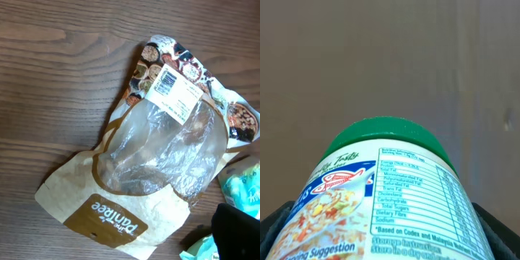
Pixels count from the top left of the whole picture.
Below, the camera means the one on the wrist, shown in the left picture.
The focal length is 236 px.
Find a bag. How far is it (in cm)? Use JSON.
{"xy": [156, 159], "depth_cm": 21.9}
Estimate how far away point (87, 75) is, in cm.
25.8
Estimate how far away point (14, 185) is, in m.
0.260
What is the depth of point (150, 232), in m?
0.235
